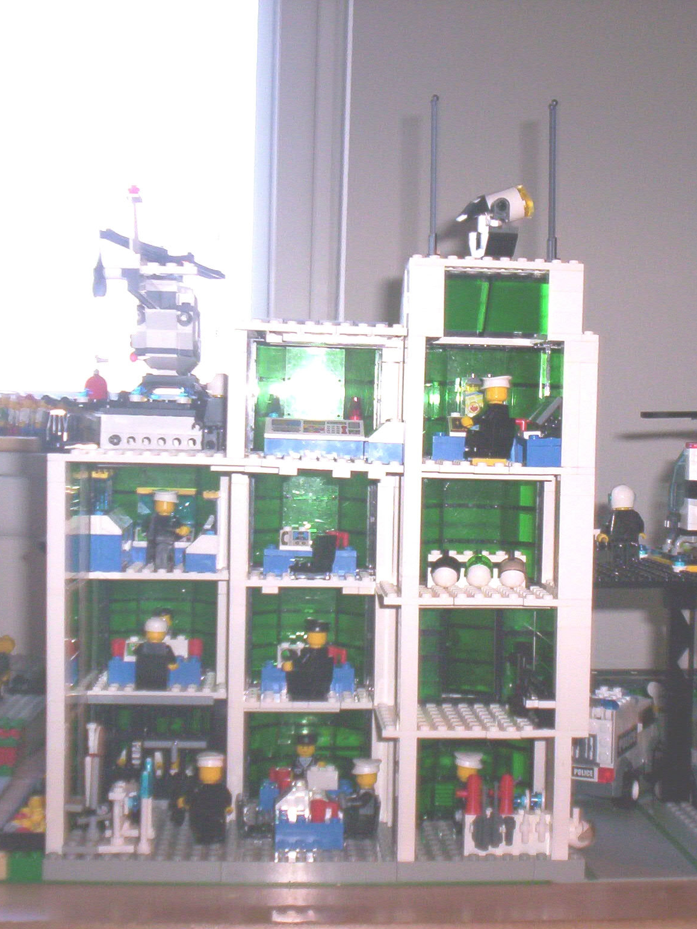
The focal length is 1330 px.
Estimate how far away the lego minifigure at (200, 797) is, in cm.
63.7
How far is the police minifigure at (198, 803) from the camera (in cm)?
63.7
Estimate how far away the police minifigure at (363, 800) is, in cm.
64.2
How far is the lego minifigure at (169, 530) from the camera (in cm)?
68.4
